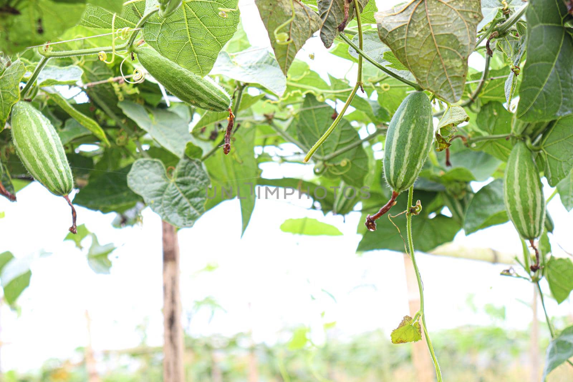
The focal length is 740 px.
| the hairy stem seen at (x=379, y=64) measured length (inches) | 3.3 |
| the striped green gourd seen at (x=408, y=141) measured length (inches) | 3.3 |
| the gourd stem seen at (x=349, y=97) measured length (inches) | 5.7 |
| the gourd stem seen at (x=349, y=97) to the vine stem seen at (x=99, y=48) straight line (inches) | 8.8 |
| the striped green gourd seen at (x=408, y=141)_width (inches) | 1.4 |
| the gourd stem seen at (x=349, y=97) depth estimate (inches) | 24.7 |
